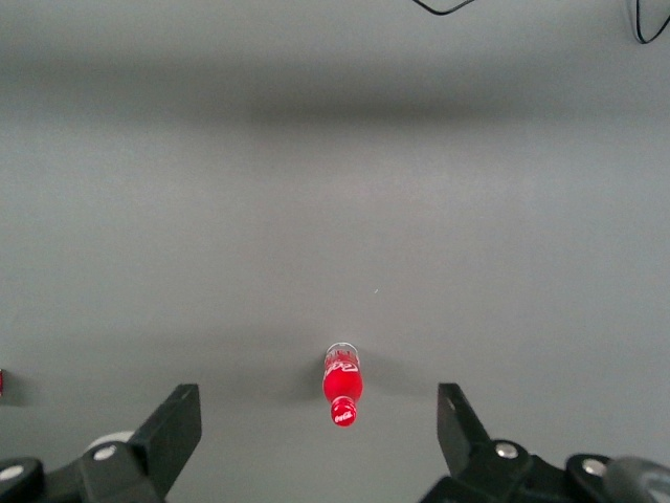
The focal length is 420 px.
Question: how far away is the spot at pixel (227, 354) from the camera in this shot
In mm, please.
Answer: 632 millimeters.

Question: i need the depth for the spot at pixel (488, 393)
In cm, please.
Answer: 63.9 centimeters.

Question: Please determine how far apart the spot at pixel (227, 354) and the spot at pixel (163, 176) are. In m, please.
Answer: 0.282 meters.

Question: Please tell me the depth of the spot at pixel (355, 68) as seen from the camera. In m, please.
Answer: 0.603 meters.

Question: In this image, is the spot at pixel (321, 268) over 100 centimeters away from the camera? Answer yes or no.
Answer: No.

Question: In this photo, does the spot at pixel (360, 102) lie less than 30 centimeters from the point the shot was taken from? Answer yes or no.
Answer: No.

